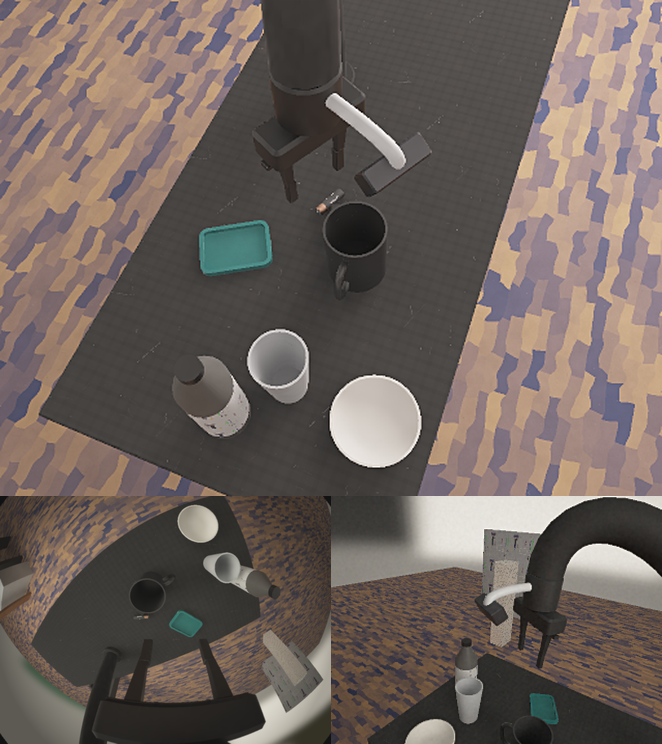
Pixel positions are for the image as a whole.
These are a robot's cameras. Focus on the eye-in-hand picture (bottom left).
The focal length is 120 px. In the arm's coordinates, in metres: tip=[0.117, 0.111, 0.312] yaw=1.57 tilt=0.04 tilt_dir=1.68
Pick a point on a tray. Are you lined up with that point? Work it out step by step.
Tray: at (185, 624)
Where the gripper would land: (167, 584)
Error right in the picture ≈ 0.068 m
Error up in the picture ≈ -0.143 m
Picture right, in the arm's axes = (cos(yaw), sin(yaw)) = (cos(1.57), sin(1.57)) = (0.001, 1.000)
Picture up, in the arm's axes = (-sin(yaw), cos(yaw)) = (-1.000, 0.001)
Move = error right × picture right + error up × picture up = 0.068 × (0.001, 1.000) + (-0.143) × (-1.000, 0.001) = (0.143, 0.068) m
Goal = tip + move = (0.117, 0.111) + (0.143, 0.068) = (0.260, 0.179) m
Length of the move = √(0.143² + 0.068²) = 0.158 m
Lined up (within 0.02 m)? 0.158 ≥ 0.02, so no
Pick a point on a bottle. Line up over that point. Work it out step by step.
Bottle: at (256, 583)
Where the gripper would land: (167, 584)
Error right in the picture ≈ 0.199 m
Error up in the picture ≈ 0.054 m
Picture right, in the arm's axes = (cos(yaw), sin(yaw)) = (cos(1.57), sin(1.57)) = (0.001, 1.000)
Picture up, in the arm's axes = (-sin(yaw), cos(yaw)) = (-1.000, 0.001)
Move = error right × picture right + error up × picture up = 0.199 × (0.001, 1.000) + 0.054 × (-1.000, 0.001) = (-0.054, 0.199) m
Goal = tip + move = (0.117, 0.111) + (-0.054, 0.199) = (0.063, 0.310) m
Length of the move = √((-0.054)² + 0.199²) = 0.206 m
Lined up to begin with (within 0.02 m)? 0.206 ≥ 0.02, so no
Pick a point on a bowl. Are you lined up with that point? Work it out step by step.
Bowl: at (198, 523)
Where the gripper would land: (167, 584)
Error right in the picture ≈ 0.090 m
Error up in the picture ≈ 0.197 m
Picture right, in the arm's axes = (cos(yaw), sin(yaw)) = (cos(1.57), sin(1.57)) = (0.001, 1.000)
Picture up, in the arm's axes = (-sin(yaw), cos(yaw)) = (-1.000, 0.001)
Move = error right × picture right + error up × picture up = 0.090 × (0.001, 1.000) + 0.197 × (-1.000, 0.001) = (-0.197, 0.090) m
Goal = tip + move = (0.117, 0.111) + (-0.197, 0.090) = (-0.080, 0.201) m
Length of the move = √((-0.197)² + 0.090²) = 0.217 m
Lined up (within 0.02 m)? 0.217 ≥ 0.02, so no
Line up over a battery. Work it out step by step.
Battery: at (141, 617)
Where the gripper would land: (167, 584)
Error right in the picture ≈ -0.090 m
Error up in the picture ≈ -0.105 m
Picture right, in the arm's axes = (cos(yaw), sin(yaw)) = (cos(1.57), sin(1.57)) = (0.001, 1.000)
Picture up, in the arm's axes = (-sin(yaw), cos(yaw)) = (-1.000, 0.001)
Move = error right × picture right + error up × picture up = -0.090 × (0.001, 1.000) + (-0.105) × (-1.000, 0.001) = (0.105, -0.090) m
Goal = tip + move = (0.117, 0.111) + (0.105, -0.090) = (0.222, 0.021) m
Length of the move = √(0.105² + (-0.090)²) = 0.138 m
Lined up to begin with (within 0.02 m)? 0.138 ≥ 0.02, so no
